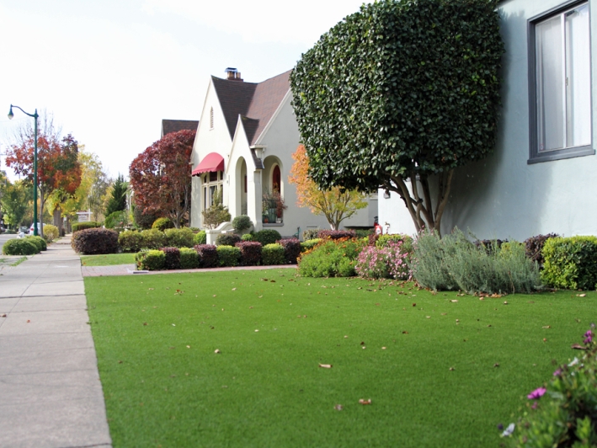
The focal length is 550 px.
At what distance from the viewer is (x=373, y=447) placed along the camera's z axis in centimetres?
347

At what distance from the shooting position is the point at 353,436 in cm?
364

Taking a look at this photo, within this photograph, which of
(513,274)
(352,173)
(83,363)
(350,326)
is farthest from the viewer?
(352,173)

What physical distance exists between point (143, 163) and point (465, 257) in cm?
2649

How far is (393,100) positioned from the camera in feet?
37.5

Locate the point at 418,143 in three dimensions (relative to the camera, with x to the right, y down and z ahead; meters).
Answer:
(2.57, -1.73, 11.75)

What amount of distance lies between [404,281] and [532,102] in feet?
15.2

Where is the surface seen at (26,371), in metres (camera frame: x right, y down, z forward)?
(-2.70, 1.47, 5.45)

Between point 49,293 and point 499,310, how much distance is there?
28.1 feet

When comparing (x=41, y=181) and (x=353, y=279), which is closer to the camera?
(x=353, y=279)

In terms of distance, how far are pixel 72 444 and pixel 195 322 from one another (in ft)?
12.7

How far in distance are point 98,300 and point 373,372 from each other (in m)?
6.59

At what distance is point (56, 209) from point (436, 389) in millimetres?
47846

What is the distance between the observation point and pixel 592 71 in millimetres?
9969

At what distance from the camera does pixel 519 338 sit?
241 inches

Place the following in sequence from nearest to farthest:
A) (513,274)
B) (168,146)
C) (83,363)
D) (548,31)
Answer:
1. (83,363)
2. (513,274)
3. (548,31)
4. (168,146)

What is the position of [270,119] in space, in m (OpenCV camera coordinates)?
(-1.37, -5.16, 26.96)

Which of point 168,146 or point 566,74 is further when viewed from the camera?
point 168,146

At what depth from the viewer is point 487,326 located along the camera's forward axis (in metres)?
6.80

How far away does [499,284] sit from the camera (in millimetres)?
9642

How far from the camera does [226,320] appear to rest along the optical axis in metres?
7.65

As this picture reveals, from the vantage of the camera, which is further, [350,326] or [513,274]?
[513,274]

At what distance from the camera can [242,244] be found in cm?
1886
